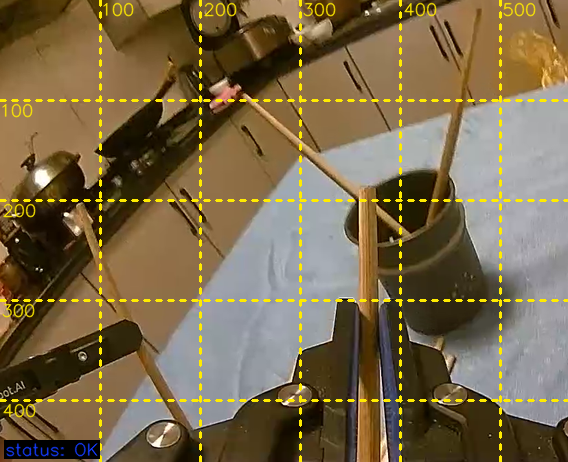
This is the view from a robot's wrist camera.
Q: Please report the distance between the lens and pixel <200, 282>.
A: 1.27 m
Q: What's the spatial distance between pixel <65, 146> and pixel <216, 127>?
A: 0.65 m
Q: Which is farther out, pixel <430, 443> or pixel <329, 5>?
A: pixel <329, 5>
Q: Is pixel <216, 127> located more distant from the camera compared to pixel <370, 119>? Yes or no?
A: no
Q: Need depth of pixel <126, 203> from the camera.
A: 1.12 m
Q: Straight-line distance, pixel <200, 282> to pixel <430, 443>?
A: 1.24 m
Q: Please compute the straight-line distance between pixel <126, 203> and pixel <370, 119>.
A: 1.01 m
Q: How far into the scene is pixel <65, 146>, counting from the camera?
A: 1.49 m
